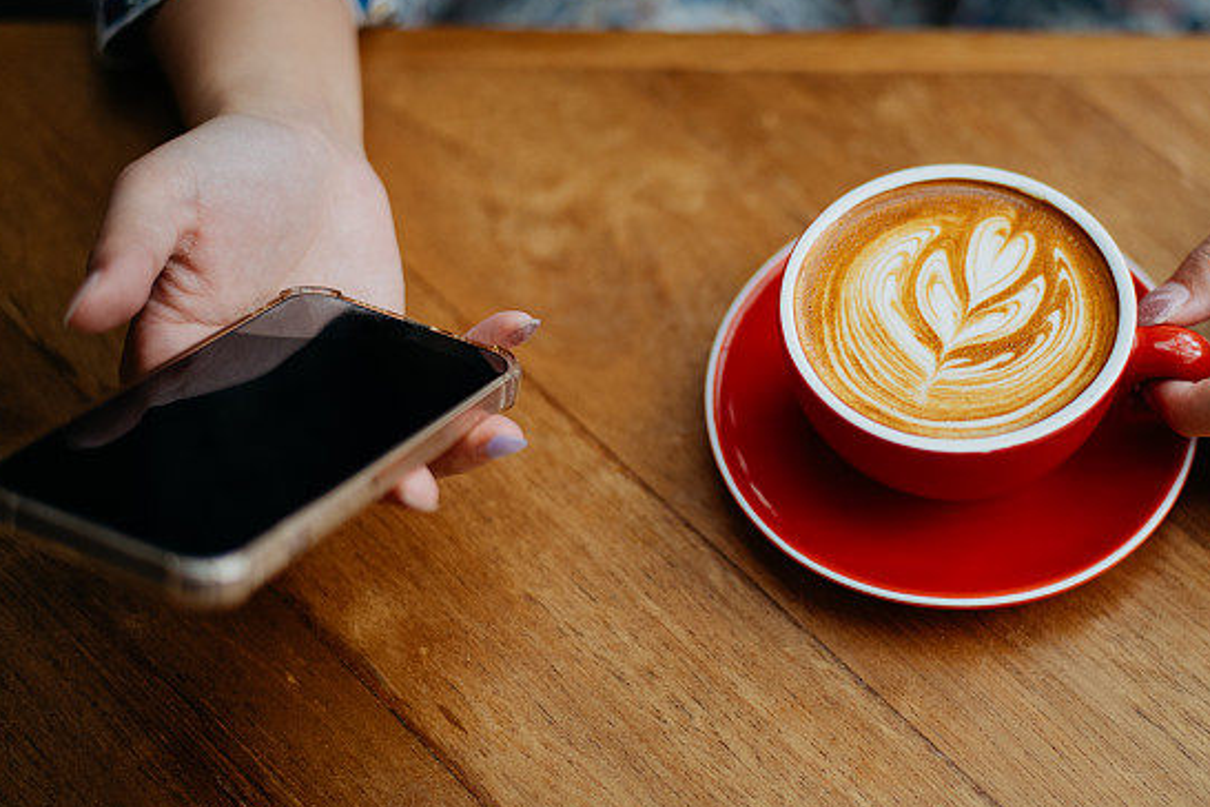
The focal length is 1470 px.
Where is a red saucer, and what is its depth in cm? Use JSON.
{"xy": [907, 524], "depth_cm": 46.0}
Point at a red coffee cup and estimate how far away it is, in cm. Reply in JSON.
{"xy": [998, 448], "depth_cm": 42.4}
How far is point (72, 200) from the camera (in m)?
0.531
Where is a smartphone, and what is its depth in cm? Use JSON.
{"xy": [247, 444], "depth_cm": 39.7}
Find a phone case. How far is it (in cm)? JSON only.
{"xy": [275, 539], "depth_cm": 36.7}
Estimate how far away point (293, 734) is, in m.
0.433
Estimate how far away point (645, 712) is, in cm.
43.5
